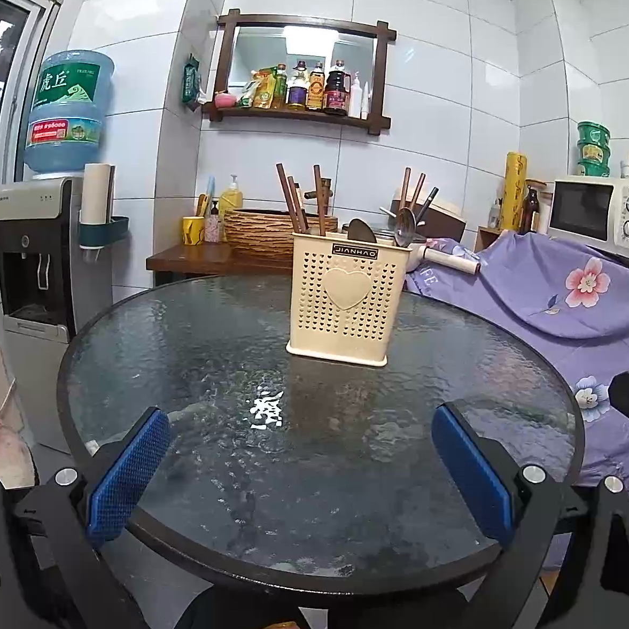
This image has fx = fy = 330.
At what distance from the camera does the woven basket at 253,232 appear?
It's roughly 95.6 centimetres from the lens.
For a two-finger grasp, how wide is the cream perforated utensil holder?
It measures about 13.2 centimetres.
Distance of the woven basket at 253,232 relative to the cream perforated utensil holder at 348,285?
Estimated: 63.7 centimetres.
Tell me the distance from the camera to the purple floral cloth.
About 76.1 centimetres.
